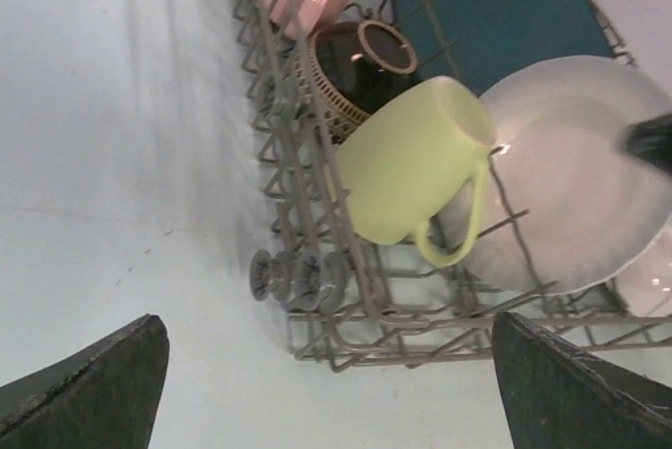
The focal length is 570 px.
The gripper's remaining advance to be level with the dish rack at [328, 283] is 7.7 cm.
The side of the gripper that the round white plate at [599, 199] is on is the right.
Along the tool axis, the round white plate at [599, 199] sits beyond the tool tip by 20.8 cm.
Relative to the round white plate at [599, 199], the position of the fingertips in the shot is lower.
